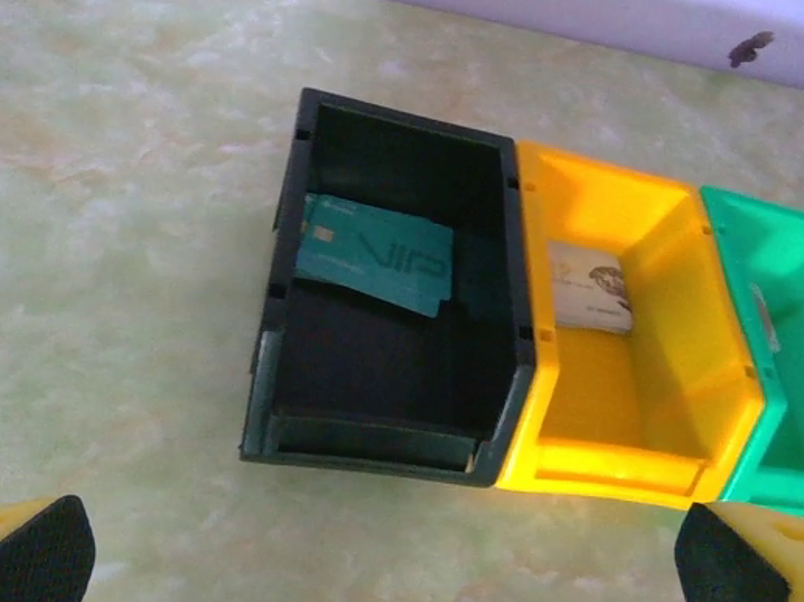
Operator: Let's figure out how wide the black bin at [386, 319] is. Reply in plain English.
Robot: My estimate is 118 millimetres.
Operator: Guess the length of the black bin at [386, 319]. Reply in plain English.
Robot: My estimate is 182 millimetres.
